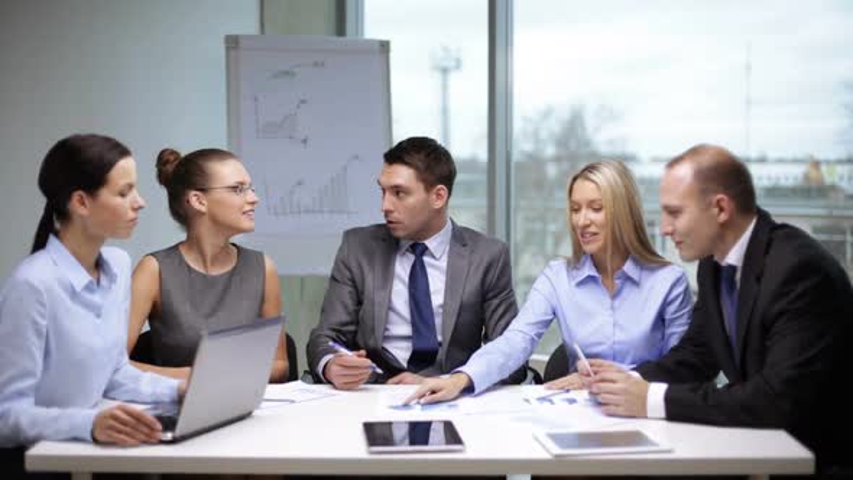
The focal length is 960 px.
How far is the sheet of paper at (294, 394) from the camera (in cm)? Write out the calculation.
Edges: (260, 404), (339, 392)
Physical span across the line of sight ≈ 22.5 cm
Apparent span = √((339 − 260)² + (404 − 392)²) = 80 px
Distance = focal length × physical span ÷ apparent span = 960 × 22.5 ÷ 80 = 270.0 cm
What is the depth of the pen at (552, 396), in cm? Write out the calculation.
Edges: (537, 400), (569, 390)
Physical span across the line of sight ≈ 9.4 cm
Apparent span = √((569 − 537)² + (400 − 390)²) = 34 px
Distance = focal length × physical span ÷ apparent span = 960 × 9.4 ÷ 34 = 265.4 cm
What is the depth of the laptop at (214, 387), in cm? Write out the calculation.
Edges: (281, 317), (163, 441)
Physical span across the line of sight ≈ 40.3 cm
Apparent span = √((281 − 163)² + (441 − 317)²) = 171 px
Distance = focal length × physical span ÷ apparent span = 960 × 40.3 ÷ 171 = 226.2 cm
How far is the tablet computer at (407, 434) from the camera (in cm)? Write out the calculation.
Edges: (364, 438), (461, 436)
Physical span across the line of sight ≈ 22.1 cm
Apparent span = √((461 − 364)² + (438 − 436)²) = 97 px
Distance = focal length × physical span ÷ apparent span = 960 × 22.1 ÷ 97 = 218.7 cm
